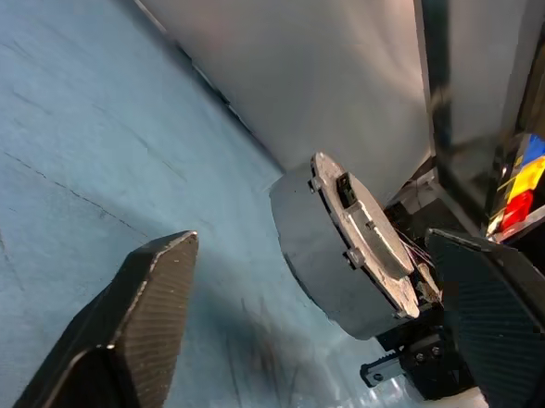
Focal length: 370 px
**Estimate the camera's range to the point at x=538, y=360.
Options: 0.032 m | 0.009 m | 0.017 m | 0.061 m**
0.061 m

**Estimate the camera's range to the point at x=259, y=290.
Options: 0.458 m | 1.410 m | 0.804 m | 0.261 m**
0.261 m

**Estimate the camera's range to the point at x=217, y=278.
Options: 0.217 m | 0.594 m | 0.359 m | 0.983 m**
0.217 m

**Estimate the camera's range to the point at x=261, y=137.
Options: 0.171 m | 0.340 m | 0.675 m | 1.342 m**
0.675 m

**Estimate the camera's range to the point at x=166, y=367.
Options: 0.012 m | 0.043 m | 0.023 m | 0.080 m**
0.080 m

